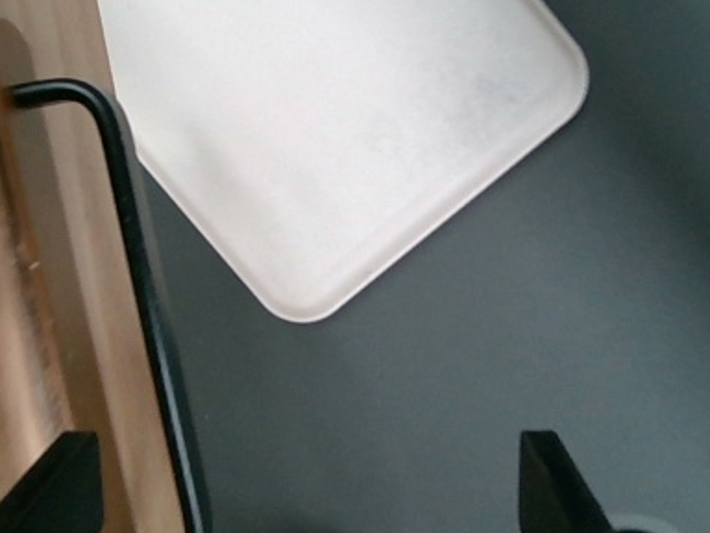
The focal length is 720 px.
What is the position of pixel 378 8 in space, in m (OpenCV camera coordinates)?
(0.016, -0.171, 0.459)

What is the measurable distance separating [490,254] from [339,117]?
0.140m

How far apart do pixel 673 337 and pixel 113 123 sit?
16.96 inches

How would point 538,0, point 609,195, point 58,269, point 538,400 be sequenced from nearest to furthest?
point 58,269 < point 538,0 < point 609,195 < point 538,400

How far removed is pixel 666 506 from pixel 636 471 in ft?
0.114

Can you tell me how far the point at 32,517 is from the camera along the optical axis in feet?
0.377

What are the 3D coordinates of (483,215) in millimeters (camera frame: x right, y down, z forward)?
(88, -35, 487)

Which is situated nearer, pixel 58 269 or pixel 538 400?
pixel 58 269

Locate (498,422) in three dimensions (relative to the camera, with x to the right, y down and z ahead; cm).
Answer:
(10.2, 11.0, 51.8)

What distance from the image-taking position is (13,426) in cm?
16.9

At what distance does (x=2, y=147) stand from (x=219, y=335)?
1.126 feet

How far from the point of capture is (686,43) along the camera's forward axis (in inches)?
18.02

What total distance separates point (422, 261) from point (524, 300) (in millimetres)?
76

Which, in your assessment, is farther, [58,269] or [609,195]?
[609,195]

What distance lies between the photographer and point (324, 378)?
51.6cm

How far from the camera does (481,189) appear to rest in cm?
48.1

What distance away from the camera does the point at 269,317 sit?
507mm

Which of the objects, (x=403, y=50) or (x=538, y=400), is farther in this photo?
(x=538, y=400)

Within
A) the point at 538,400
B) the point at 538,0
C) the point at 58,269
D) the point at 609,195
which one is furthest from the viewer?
the point at 538,400

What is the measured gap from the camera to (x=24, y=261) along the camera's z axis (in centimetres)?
18.0

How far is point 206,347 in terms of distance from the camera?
0.513m

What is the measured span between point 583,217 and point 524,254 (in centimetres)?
4.7

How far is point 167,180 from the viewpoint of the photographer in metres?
0.487
